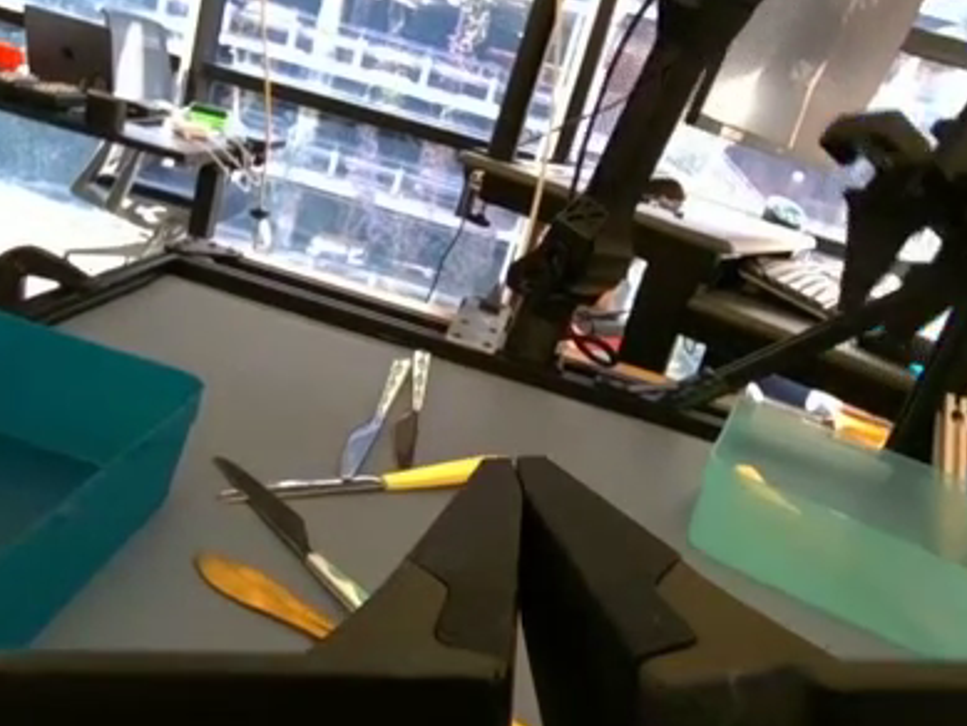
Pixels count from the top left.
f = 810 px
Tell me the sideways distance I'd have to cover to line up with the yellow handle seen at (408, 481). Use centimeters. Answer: left by 2.8cm
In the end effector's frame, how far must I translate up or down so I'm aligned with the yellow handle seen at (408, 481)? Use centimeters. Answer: down by 20.4cm
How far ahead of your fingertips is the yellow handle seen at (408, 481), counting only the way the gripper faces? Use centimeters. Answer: 36.6cm
